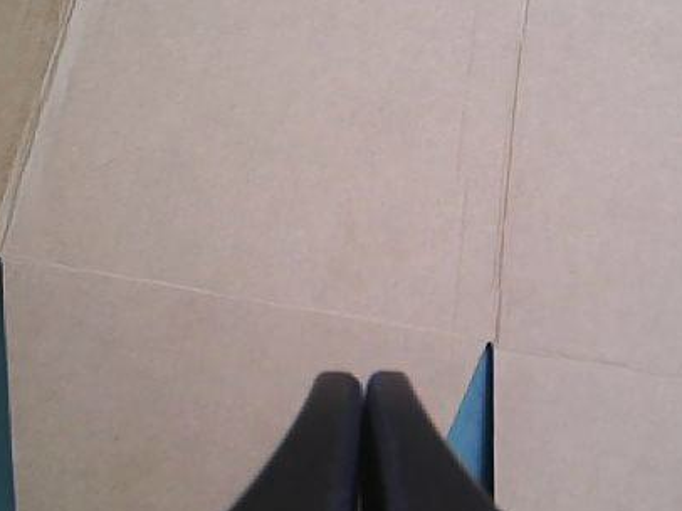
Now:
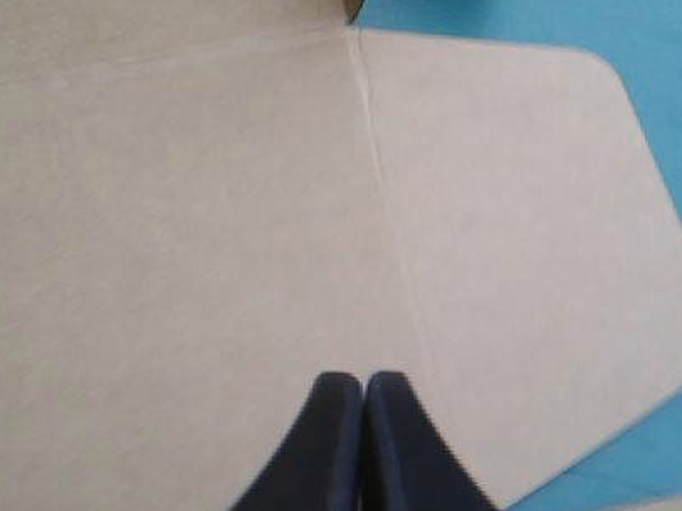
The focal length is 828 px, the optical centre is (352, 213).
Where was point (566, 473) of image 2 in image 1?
out of view
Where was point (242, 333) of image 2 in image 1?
[201, 457]
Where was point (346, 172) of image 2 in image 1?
[314, 294]
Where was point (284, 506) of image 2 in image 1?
on the gripper
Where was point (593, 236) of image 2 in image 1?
[540, 377]
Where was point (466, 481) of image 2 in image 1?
on the gripper
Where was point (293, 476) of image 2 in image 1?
on the gripper
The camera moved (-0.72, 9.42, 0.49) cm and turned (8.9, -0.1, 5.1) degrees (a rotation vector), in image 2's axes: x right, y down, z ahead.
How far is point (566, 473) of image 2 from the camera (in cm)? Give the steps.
Match in image 1: out of view, so can't triangulate
Depth by eye ≈ 25.7 cm
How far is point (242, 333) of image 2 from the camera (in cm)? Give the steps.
Match in image 1: (201, 457)
Lens distortion: small
Corrected for the turn = (201, 457) rotated by (-8.9, 0.1, -5.1) degrees = (223, 618)
Shift in y = 618 - 333 = 285 px
Pixels from centre = 618 - 213 = 405 px
Depth = (focal length * move down - pixels from centre * move ahead) / shift = (828 * 9.42 - 405 * 0.49) / 285 = (7799.76 - 198.45) / 285 = 7601.31 / 285 = 26.7 cm
